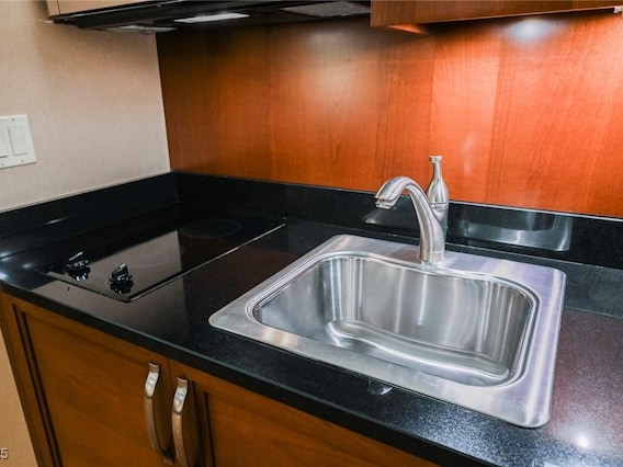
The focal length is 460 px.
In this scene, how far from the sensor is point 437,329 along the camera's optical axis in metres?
1.00

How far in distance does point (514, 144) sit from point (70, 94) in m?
1.11

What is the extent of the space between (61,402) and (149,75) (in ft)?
3.13

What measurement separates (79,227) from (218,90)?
56cm

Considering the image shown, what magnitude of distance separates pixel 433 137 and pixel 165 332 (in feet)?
2.38

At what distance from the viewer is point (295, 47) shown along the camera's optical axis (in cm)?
119

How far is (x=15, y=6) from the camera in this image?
1050 mm

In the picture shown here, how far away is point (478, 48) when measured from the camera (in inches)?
38.4

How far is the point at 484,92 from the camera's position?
3.26 feet

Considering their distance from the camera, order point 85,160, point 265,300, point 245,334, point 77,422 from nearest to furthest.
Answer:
point 245,334 < point 265,300 < point 77,422 < point 85,160

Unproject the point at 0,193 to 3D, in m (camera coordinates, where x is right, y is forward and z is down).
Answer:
(-0.76, 1.09, -0.10)

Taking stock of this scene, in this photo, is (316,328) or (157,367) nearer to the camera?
(157,367)

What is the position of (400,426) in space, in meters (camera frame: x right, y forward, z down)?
(0.11, 0.54, 0.23)

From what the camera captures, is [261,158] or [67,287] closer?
[67,287]

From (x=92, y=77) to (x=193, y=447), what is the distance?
3.29 feet

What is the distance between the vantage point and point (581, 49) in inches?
35.0

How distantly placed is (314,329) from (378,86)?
1.95ft

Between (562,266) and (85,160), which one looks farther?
(85,160)

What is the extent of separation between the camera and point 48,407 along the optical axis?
110cm

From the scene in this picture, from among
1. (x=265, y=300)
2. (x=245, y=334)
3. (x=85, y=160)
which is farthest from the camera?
(x=85, y=160)

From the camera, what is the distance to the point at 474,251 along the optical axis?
1060 mm

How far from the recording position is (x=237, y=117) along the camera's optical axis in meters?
1.33

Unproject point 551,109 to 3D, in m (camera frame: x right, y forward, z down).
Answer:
(0.48, 0.94, -0.25)
